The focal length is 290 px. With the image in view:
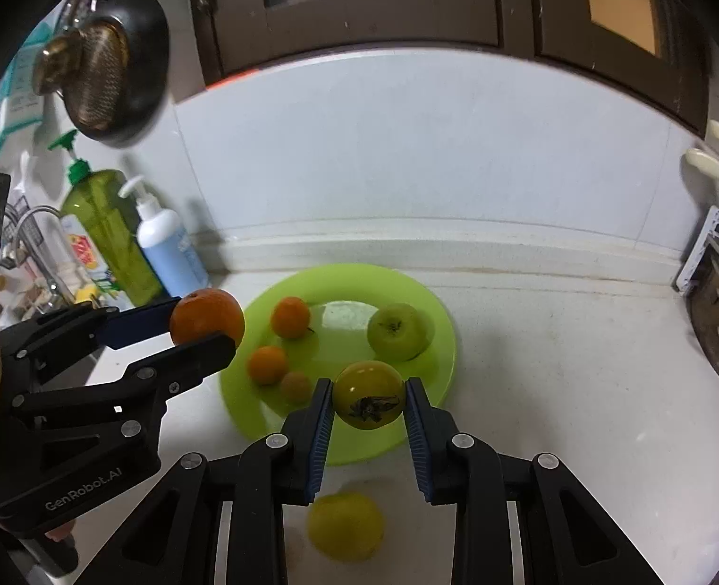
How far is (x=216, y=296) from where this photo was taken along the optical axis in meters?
0.135

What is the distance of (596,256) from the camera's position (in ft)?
0.921

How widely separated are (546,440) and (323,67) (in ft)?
1.257

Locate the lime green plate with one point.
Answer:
[439,322]

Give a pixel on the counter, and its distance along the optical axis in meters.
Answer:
[576, 385], 0.208 meters

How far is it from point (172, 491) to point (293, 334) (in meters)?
0.219

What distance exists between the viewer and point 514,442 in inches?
7.30

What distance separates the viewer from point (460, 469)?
6.7 cm

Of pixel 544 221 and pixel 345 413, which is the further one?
pixel 544 221

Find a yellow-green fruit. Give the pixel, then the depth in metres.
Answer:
(367,394), 0.107 metres

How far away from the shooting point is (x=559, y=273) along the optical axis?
1.020ft

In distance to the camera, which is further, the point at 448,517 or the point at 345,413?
the point at 448,517

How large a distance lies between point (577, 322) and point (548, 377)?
91 mm

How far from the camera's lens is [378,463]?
192 millimetres

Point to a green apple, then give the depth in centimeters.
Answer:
(396, 330), 22.7 centimeters

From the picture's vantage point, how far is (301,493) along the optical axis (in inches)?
2.45

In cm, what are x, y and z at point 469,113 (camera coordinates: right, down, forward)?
(10.2, -17.2, 22.5)

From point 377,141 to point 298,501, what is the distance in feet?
0.950

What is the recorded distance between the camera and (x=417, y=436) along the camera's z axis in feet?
0.278

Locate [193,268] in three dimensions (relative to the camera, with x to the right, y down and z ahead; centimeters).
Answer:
(-20.6, -3.2, 31.9)

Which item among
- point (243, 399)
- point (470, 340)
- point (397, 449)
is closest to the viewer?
point (397, 449)
